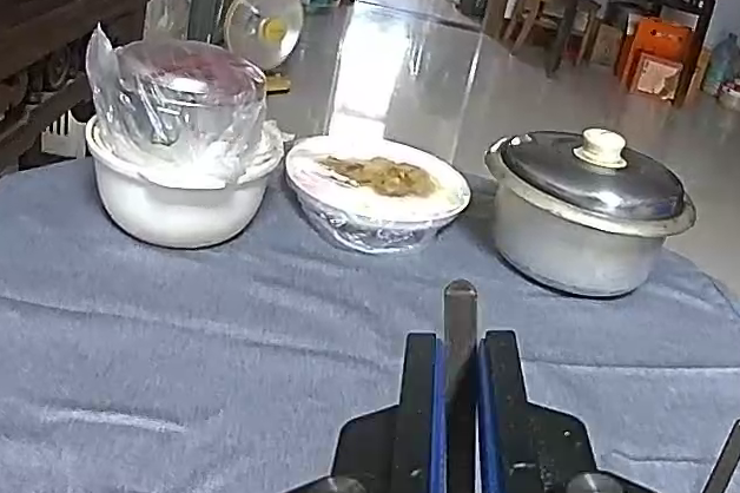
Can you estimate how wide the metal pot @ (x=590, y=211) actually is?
Approx. 8 in.
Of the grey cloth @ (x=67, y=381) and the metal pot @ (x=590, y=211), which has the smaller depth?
The grey cloth.
